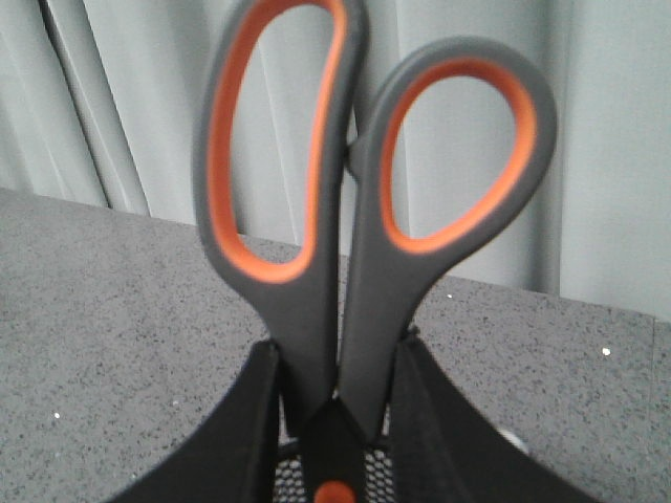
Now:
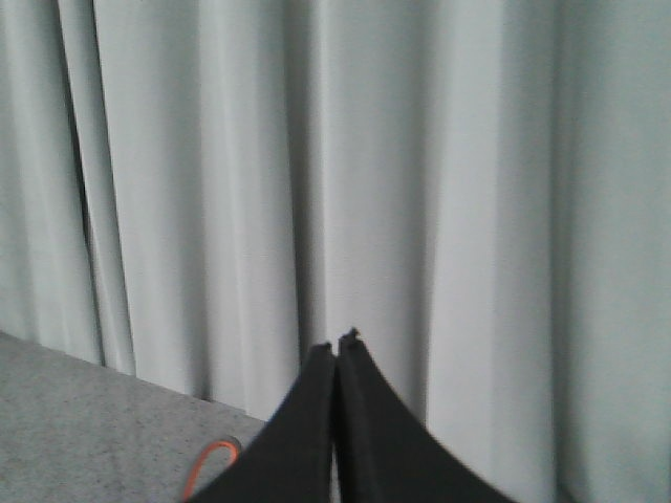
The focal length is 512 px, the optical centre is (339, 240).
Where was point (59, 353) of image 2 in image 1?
[55, 199]
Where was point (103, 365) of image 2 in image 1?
[108, 207]
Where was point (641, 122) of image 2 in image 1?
out of view
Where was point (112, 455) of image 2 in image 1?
[125, 299]
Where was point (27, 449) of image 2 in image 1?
[16, 299]
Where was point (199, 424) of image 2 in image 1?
hidden
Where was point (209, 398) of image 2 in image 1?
[244, 232]
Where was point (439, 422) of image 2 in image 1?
[577, 221]
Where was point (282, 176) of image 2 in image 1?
out of view
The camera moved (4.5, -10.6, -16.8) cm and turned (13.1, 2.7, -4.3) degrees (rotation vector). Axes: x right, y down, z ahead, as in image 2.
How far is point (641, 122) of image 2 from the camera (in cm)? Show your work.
Match in image 1: out of view, so can't triangulate
Depth by eye ≈ 41.2 cm
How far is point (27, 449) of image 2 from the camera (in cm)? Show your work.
Match in image 1: (16, 299)
Lens distortion: small
With the camera's turn undone = (16, 299) rotated by (-13.1, -2.7, 4.3) degrees = (-45, 399)
Disparity in x = -45 − 27 = -72 px
Pixels from centre = -45 − 339 = -384 px
Depth = (focal length × move right − pixels from centre × move ahead) / disparity = (512 × 4.5 − (-384) × (-16.8)) / (-72) = (2304 − 6451.2) / (-72) = -4147.2 / (-72) = 57.6 cm
